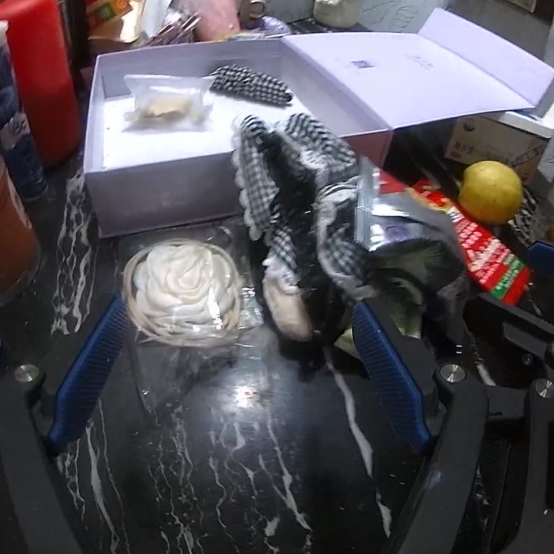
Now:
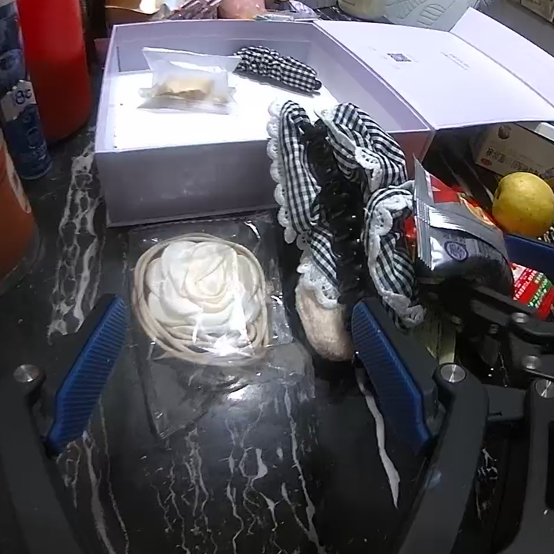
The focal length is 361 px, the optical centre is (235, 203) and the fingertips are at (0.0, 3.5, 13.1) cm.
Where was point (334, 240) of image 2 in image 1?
[293, 234]
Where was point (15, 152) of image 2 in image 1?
[15, 176]
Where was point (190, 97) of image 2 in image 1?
[170, 117]
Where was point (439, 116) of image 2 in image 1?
[397, 117]
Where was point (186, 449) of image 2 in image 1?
[172, 425]
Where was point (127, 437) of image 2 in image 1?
[121, 417]
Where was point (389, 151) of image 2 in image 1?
[338, 152]
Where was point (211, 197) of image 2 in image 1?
[187, 206]
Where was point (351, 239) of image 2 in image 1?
[305, 231]
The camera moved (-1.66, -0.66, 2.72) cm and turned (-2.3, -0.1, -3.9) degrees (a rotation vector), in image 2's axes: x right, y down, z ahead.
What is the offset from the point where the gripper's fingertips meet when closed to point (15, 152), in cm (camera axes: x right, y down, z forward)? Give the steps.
Same point in image 1: (15, 176)
Lens distortion: too large to triangulate
Depth by eye ≈ 21.8 cm
Right of the camera ≈ -15.5 cm
Down from the camera ≈ -3.6 cm
Offset = (right, down, depth) - fingertips = (-15.5, -3.6, 21.8) - (0.0, 3.5, 13.1) = (-15.5, -7.1, 8.7) cm
Between the fingers? no
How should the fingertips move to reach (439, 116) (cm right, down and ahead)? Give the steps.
Same point in image 1: (397, 117)
Lens distortion: too large to triangulate
Depth by eye ≈ 23.3 cm
Right of the camera ≈ 15.3 cm
Down from the camera ≈ -6.5 cm
Offset = (right, down, depth) - fingertips = (15.3, -6.5, 23.3) - (0.0, 3.5, 13.1) = (15.3, -10.0, 10.2) cm
Between the fingers? no
